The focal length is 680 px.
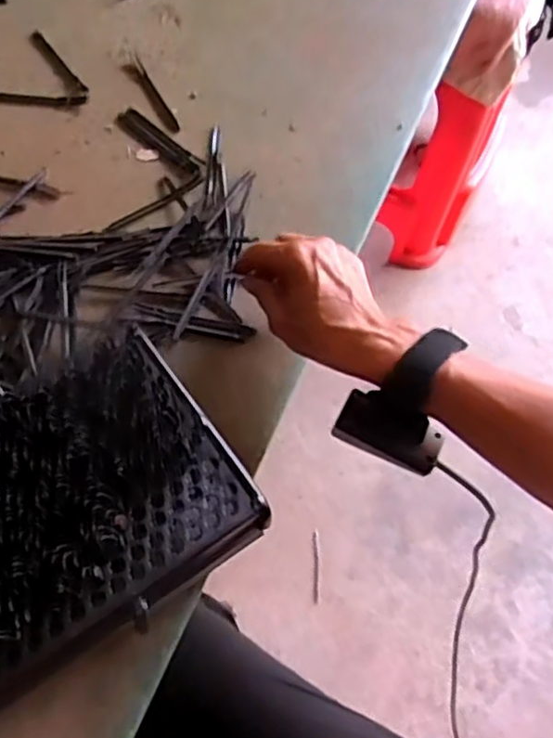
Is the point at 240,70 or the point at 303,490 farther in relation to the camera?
the point at 303,490

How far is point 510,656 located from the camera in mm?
987

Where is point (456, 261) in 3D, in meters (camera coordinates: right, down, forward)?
(0.339, -0.201, 1.298)

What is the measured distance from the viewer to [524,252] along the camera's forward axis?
128.3 cm

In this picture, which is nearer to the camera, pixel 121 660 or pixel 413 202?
pixel 121 660

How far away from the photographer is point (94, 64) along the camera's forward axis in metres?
0.62

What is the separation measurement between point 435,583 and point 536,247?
65.4 centimetres

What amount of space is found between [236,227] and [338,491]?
0.59 m

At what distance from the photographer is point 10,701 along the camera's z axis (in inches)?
15.54

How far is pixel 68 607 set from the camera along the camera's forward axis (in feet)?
1.12

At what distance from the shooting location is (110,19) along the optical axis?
0.65 m

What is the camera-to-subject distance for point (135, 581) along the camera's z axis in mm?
352

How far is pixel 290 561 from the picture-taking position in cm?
101.4

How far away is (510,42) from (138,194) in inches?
23.43

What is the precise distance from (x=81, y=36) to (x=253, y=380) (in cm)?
37.9

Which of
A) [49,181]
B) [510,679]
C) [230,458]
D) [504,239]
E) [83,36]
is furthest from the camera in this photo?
[504,239]

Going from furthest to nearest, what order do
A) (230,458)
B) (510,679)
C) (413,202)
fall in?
(413,202), (510,679), (230,458)

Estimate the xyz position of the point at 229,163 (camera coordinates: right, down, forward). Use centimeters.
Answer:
(-4.0, -17.4, 58.6)

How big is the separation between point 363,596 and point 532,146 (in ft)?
3.19

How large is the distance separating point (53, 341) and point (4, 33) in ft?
1.08

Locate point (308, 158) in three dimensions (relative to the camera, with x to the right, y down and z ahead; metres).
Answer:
(0.028, -0.182, 0.599)

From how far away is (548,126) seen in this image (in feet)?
4.69
